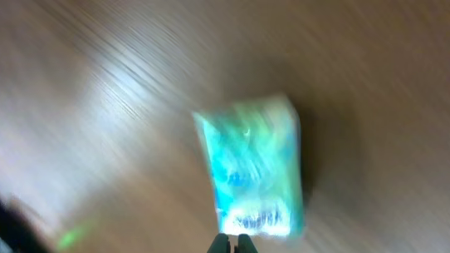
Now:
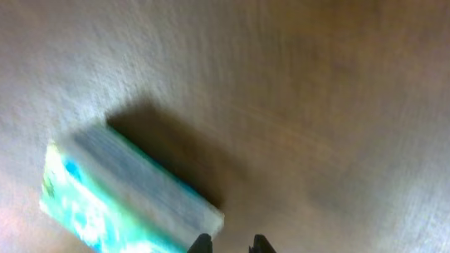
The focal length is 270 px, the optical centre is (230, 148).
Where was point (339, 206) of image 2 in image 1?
out of view
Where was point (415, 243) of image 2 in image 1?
out of view
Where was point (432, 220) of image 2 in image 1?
out of view
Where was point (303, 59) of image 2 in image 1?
out of view
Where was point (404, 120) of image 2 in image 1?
out of view
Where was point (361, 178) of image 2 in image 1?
out of view
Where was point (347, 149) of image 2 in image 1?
out of view
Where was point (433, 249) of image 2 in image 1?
out of view
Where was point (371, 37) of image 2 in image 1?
out of view
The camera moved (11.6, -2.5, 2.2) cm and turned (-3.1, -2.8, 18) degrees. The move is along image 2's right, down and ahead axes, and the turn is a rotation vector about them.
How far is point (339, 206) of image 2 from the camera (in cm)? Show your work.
Same point in image 1: out of view, so can't triangulate
Estimated depth ≈ 10.3 cm
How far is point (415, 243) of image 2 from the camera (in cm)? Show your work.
Same point in image 1: out of view, so can't triangulate
Estimated depth ≈ 9.8 cm
